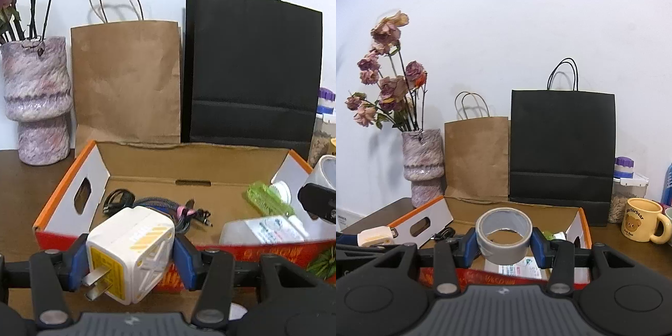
So how far away from us is the brown paper bag at column 128, row 81 in this picture? Answer in a sentence.
I'd estimate 46.5 centimeters.

Depth estimate for the green bottle at column 267, row 200, please. Answer in a sentence.
It's roughly 36.1 centimeters from the lens.

Now find how far the white bottle at column 263, row 230 is from the brown paper bag at column 128, row 81. Tell me briefly.
Close to 34.5 centimeters.

quick check: the black paper bag at column 252, row 71 or the white bottle at column 263, row 230 closer to cam? Answer in a sentence.
The nearer one is the white bottle.

i need the depth for point column 151, row 185
Tell me briefly.
42.7 centimeters, roughly.

Does the gap between the lens and point column 183, row 212 exceed 54 centimeters? True or false?
False

From this vantage point, how far off is the open cardboard box at column 70, row 206? Answer in a sentence.
Its depth is about 27.7 centimeters.

